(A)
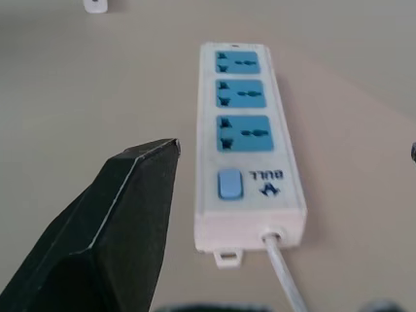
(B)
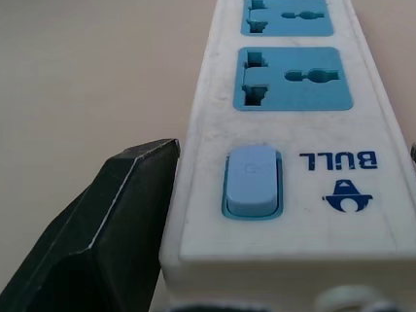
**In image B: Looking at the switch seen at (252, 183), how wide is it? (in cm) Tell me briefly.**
Somewhere near 1.1 cm.

